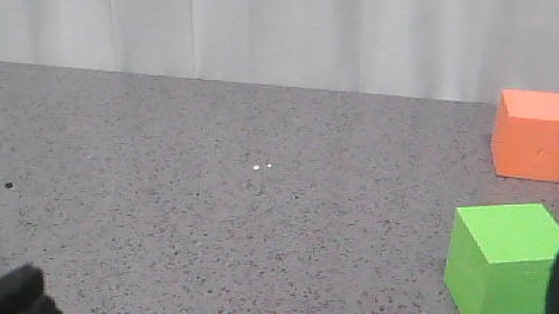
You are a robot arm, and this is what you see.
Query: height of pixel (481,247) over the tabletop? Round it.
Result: It's 0.06 meters up.
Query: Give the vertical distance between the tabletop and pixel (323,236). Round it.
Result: It's 0.00 meters up.
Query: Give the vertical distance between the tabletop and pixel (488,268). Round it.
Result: Its height is 0.06 meters.
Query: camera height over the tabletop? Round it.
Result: It's 0.31 meters up.
